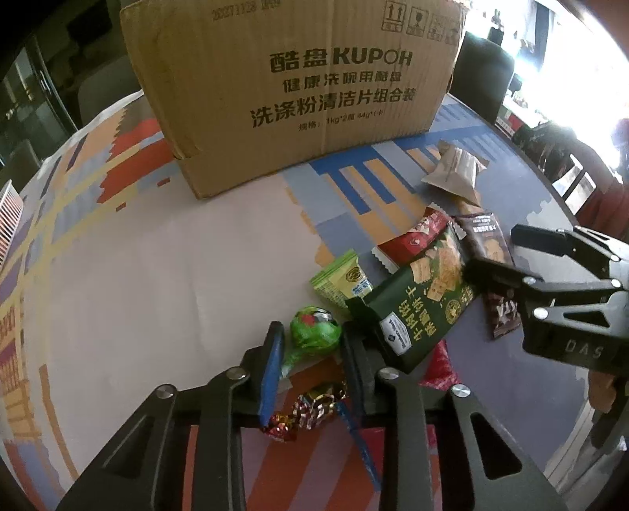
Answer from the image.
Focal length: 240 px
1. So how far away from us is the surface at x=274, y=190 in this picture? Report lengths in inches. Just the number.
6.7
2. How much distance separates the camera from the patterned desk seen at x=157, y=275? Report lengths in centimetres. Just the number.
14.3
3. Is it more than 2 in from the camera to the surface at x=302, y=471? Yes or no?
yes
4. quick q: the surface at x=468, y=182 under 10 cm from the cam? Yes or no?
no
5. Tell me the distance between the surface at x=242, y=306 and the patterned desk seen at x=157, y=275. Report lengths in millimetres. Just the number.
70
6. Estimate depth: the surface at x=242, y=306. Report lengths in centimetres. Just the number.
13.5
